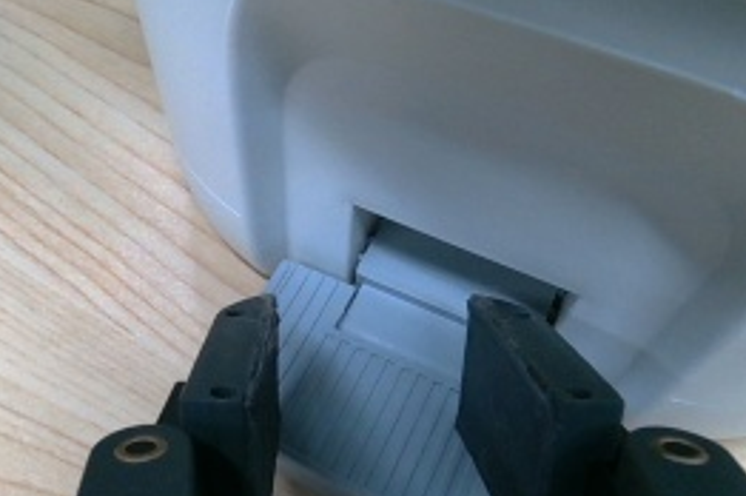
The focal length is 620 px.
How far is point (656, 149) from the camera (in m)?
0.070
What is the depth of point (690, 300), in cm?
8.7
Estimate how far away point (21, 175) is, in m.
0.156
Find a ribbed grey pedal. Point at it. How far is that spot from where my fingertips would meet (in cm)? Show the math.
Where the fingertips would meet: at (369, 366), depth ≈ 11.2 cm
Ribbed grey pedal: at (368, 403), depth ≈ 9.8 cm
Forward = object depth - fingertip depth = 9.8 - 11.2 = -1.4 cm
Right of the fingertips ≈ -0.1 cm
Down from the fingertips ≈ 0.5 cm
Total distance = √(forward² + right² + down²) = √((-1.4)² + (-0.1)² + 0.5²) = 1.5 cm
